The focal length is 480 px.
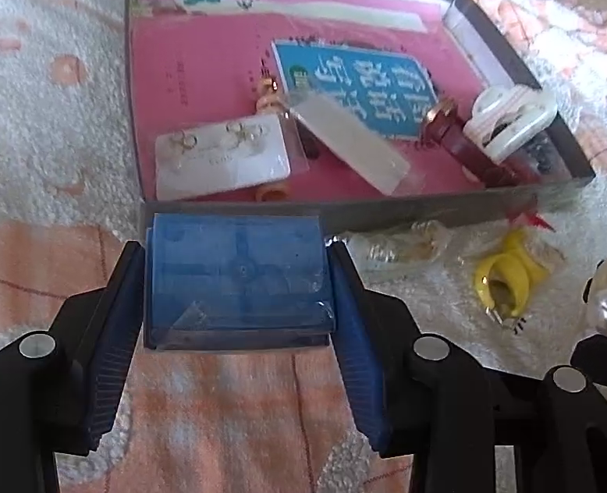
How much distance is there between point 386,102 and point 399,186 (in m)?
0.085

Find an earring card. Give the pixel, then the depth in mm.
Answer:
(221, 158), 222 mm

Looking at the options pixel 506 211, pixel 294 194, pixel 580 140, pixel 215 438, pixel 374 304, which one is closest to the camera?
pixel 374 304

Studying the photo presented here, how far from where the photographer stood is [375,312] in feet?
0.319

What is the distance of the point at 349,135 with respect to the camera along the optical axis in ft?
0.845

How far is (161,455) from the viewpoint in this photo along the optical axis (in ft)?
0.538

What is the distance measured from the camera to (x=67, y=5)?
26.7 centimetres

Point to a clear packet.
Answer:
[357, 142]

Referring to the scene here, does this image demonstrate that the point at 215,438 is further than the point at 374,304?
Yes

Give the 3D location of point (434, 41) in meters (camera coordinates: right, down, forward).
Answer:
(0.120, -0.172, 0.384)

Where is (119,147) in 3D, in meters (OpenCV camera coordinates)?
(-0.096, -0.050, 0.234)

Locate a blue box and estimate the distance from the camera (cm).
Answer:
(238, 281), 10.5 cm

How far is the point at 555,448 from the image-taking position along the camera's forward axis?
0.065 m

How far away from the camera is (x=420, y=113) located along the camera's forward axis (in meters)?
0.321

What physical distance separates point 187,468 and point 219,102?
0.197m

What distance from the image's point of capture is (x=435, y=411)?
0.242 feet

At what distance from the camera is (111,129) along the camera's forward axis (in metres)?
0.237

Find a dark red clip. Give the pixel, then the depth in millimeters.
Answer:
(463,142), 270 millimeters

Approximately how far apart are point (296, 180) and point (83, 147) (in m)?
0.113

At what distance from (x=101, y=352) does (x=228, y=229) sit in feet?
0.137

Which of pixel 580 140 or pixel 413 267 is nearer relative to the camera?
pixel 413 267
